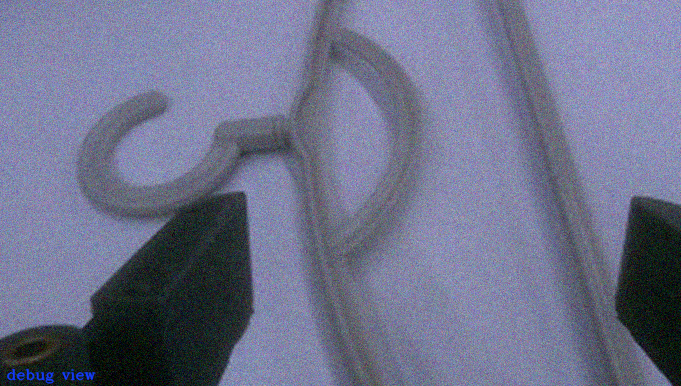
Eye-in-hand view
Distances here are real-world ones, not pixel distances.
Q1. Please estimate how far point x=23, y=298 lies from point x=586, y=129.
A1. 21.9 centimeters

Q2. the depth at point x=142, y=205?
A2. 20.7 centimeters

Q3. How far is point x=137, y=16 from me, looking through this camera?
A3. 27.7 centimeters

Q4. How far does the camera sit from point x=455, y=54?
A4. 25.0 centimeters

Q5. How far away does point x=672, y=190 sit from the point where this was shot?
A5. 20.1 centimeters

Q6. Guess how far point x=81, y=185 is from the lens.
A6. 21.7 centimeters

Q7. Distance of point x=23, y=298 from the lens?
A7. 19.4 centimeters

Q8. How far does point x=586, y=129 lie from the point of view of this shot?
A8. 22.0 centimeters

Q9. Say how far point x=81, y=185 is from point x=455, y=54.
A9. 16.7 centimeters

